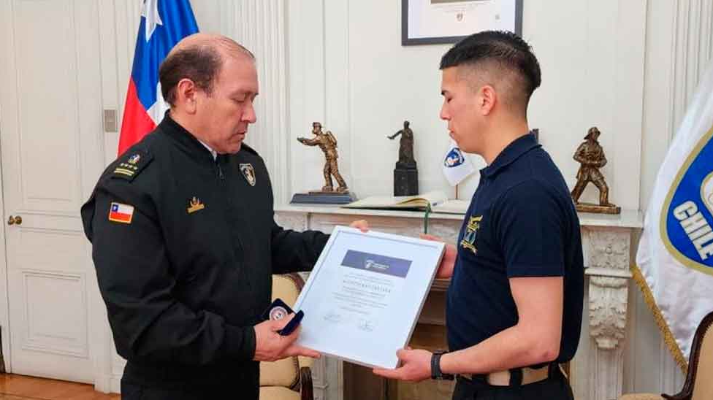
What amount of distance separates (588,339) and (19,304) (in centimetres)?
323

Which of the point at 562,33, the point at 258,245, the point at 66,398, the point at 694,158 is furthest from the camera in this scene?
the point at 66,398

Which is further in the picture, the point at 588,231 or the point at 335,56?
the point at 335,56

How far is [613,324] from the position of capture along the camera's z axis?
2.69 m

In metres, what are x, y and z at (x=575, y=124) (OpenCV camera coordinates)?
(0.96, -0.33, 2.96)

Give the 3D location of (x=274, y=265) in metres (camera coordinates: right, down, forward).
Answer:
(-0.24, 0.19, 1.97)

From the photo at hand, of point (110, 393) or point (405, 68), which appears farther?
point (110, 393)

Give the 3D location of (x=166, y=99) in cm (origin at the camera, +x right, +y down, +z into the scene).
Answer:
(-45, -24, 161)

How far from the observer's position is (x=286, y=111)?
3311mm

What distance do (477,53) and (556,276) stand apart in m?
0.49

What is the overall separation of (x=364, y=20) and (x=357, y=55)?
0.54 feet

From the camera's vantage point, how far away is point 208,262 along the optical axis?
1.55 meters

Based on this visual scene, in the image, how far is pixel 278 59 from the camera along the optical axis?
129 inches

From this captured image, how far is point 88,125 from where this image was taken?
147 inches

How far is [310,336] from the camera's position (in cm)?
165

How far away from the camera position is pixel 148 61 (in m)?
3.24

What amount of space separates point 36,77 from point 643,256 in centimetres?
330

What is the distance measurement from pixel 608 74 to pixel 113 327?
7.47 ft

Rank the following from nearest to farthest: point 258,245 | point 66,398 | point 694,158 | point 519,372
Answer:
point 519,372
point 258,245
point 694,158
point 66,398

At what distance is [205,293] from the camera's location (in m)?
1.56

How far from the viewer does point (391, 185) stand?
10.7ft

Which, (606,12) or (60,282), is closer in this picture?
(606,12)

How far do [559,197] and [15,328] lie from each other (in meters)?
3.77
